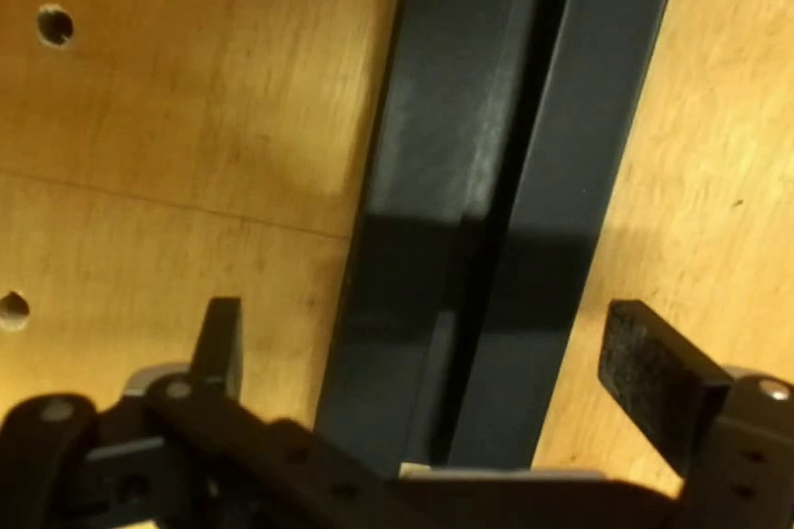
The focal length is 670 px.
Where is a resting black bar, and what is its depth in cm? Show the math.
Location: (525, 30)
Endpoints: (365, 188), (597, 234)
Size in the image = sqrt((597 - 365)^2 + (234 - 188)^2) = 237 px
True size: about 6.5 cm
Distance from the camera = focal length * true size / size in the image = 670 * 6.5 / 237 = 18.4 cm
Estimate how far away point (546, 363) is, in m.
0.193
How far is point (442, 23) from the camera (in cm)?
16.8
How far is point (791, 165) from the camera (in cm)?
19.3
